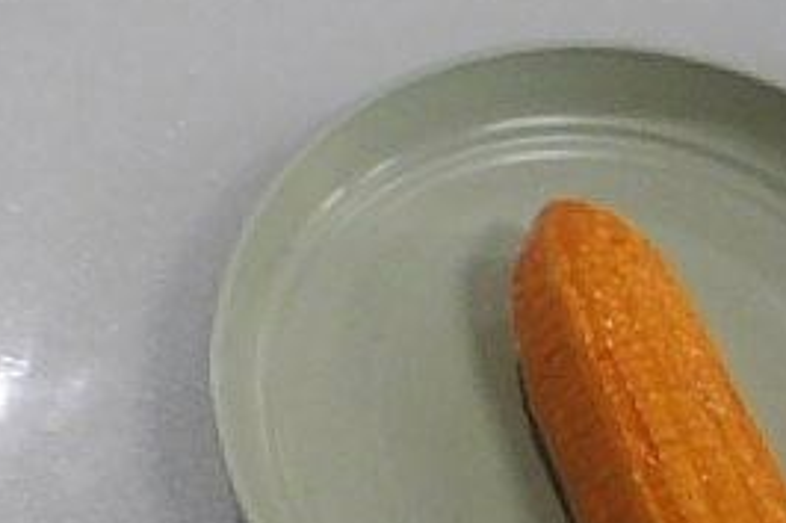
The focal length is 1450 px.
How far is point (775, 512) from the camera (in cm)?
30.2
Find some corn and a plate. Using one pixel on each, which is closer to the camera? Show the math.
Corn: pixel (669, 456), depth ≈ 30.6 cm
Plate: pixel (364, 382), depth ≈ 34.9 cm
Depths: 30.6 < 34.9
Closer to the camera: corn
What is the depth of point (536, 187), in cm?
38.2
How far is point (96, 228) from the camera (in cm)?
37.7
